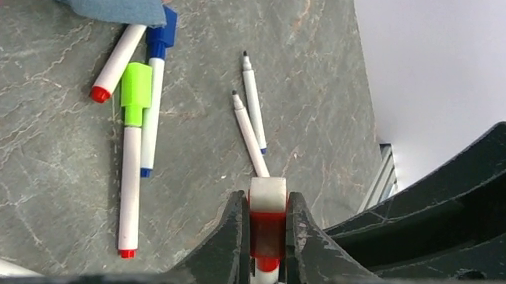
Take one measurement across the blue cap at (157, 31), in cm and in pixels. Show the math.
Physical size: about 1.6 cm
Endpoints: (147, 30), (175, 33)
Apparent size = sqrt((175 - 147)^2 + (33 - 30)^2) = 28 px
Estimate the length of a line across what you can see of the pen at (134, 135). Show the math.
Physical size: about 10.6 cm
Endpoints: (133, 257), (136, 63)
Apparent size = sqrt((136 - 133)^2 + (257 - 63)^2) = 194 px
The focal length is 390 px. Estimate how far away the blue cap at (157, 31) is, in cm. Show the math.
Distance from the camera = focal length * physical size / apparent size = 390 * 1.6 / 28 = 22.3 cm
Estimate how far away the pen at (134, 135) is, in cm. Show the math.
Distance from the camera = focal length * physical size / apparent size = 390 * 10.6 / 194 = 21.3 cm
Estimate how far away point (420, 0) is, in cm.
60.3
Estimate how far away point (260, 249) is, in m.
0.133
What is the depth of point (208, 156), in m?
0.282
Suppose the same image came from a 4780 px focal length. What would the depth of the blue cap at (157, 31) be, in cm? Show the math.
Distance from the camera = focal length * physical size / apparent size = 4780 * 1.6 / 28 = 273.1 cm
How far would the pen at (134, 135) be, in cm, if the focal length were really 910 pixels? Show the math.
Distance from the camera = focal length * physical size / apparent size = 910 * 10.6 / 194 = 49.7 cm
